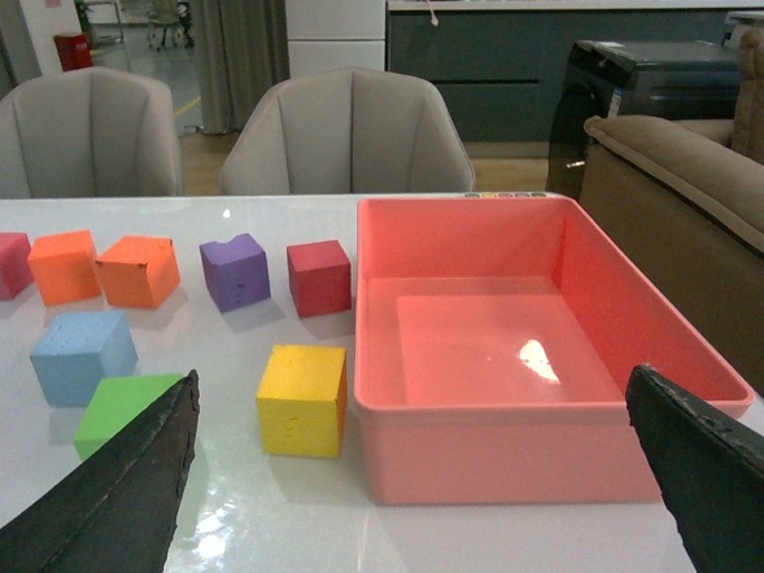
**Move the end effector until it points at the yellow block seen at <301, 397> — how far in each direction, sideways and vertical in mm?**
left by 44 millimetres, then down by 198 millimetres

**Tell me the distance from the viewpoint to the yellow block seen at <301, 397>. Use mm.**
373 millimetres

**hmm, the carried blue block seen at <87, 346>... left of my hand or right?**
left

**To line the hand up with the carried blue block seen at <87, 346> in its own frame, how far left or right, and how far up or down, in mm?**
left by 229 millimetres, then down by 203 millimetres

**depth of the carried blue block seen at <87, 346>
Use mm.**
431 millimetres

